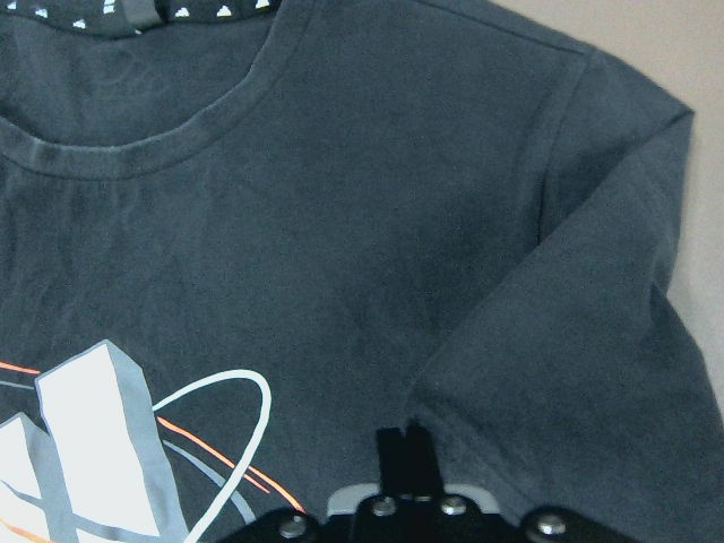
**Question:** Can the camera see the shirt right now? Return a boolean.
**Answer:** true

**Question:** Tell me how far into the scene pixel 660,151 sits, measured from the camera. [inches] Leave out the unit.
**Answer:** 8.6

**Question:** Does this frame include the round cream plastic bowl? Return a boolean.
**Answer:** false

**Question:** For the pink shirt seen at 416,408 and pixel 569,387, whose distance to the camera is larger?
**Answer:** not found

